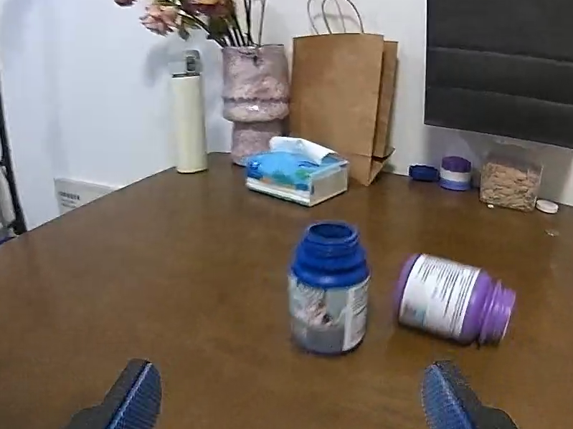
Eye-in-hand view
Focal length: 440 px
1. If objects are stored in an array ordered by image column, with index 0 at the left, which gets the last index: the purple bottle @ 453,299 or the blue bottle @ 329,291?
the purple bottle
2. If you reflected this image in a mirror held along its side edge, would the reflection show the blue bottle @ 329,291 to the right or left of the purple bottle @ 453,299?
right
